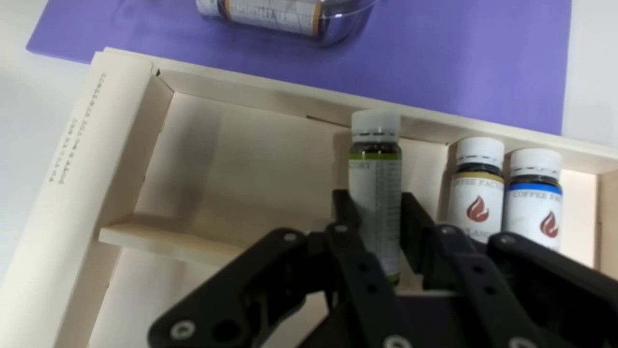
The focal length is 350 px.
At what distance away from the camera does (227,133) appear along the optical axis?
0.207 m

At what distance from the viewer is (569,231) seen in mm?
183

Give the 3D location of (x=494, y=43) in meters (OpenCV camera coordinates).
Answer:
(0.111, -0.080, 0.214)

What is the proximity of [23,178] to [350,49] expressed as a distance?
0.679 feet

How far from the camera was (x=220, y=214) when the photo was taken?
195 mm

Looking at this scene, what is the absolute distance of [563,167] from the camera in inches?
7.46

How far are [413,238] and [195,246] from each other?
0.348 feet

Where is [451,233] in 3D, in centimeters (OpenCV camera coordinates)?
(5.0, 2.0, 12.6)

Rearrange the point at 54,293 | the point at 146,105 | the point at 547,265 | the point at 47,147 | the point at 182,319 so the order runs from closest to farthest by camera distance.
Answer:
the point at 182,319 < the point at 547,265 < the point at 54,293 < the point at 146,105 < the point at 47,147

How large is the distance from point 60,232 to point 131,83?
8.1 centimetres

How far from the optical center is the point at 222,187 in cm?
19.9

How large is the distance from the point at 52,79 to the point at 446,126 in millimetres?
237

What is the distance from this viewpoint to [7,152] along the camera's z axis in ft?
0.690

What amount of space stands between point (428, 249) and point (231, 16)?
17.2cm

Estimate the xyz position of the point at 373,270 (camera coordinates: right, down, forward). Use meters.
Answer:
(0.017, 0.026, 0.096)

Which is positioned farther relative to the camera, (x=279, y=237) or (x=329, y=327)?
(x=279, y=237)

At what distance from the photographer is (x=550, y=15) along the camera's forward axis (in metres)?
0.217

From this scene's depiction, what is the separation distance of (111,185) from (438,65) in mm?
192

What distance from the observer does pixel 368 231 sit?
160mm

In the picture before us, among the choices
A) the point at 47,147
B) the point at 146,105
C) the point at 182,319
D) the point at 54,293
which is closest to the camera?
the point at 182,319

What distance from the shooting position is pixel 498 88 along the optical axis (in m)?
0.206

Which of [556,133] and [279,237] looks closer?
[279,237]
